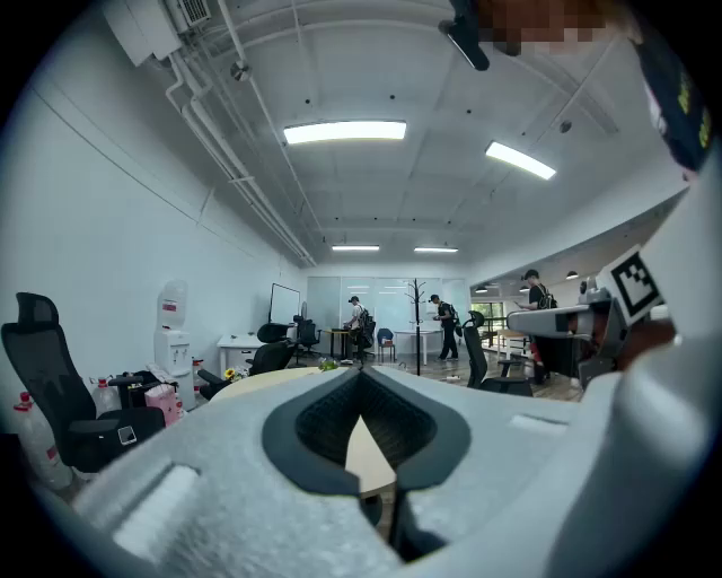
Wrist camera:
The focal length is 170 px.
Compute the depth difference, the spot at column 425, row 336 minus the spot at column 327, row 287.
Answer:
-1.54 metres
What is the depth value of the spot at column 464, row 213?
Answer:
4.04 metres
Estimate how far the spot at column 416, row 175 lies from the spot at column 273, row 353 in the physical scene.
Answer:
3.71 metres
